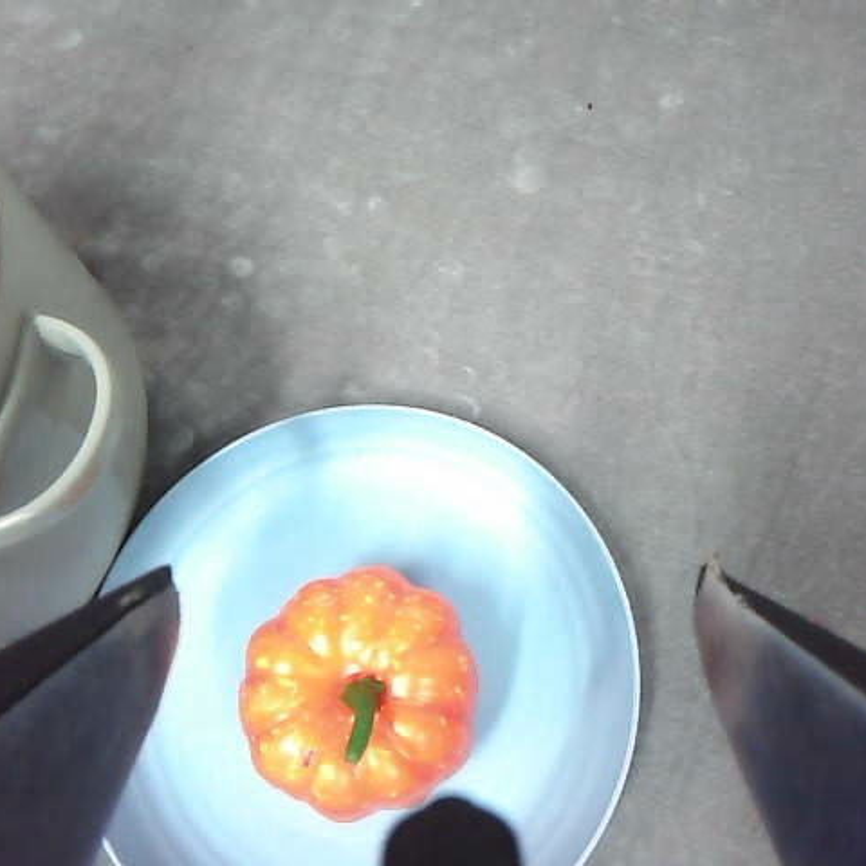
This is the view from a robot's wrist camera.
distance gripper fingertips→the blue plate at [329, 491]? Answer in cm. Leave out the unit.
20.5
